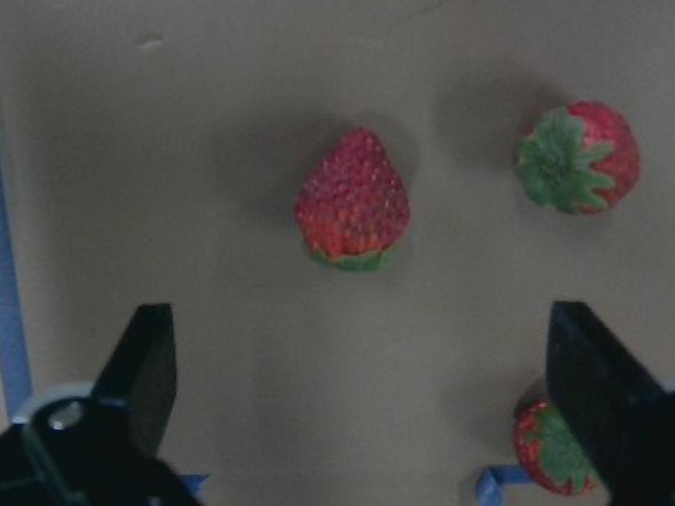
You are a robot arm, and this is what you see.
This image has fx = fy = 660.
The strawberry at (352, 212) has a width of 3 cm.
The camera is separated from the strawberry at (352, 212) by 18 cm.
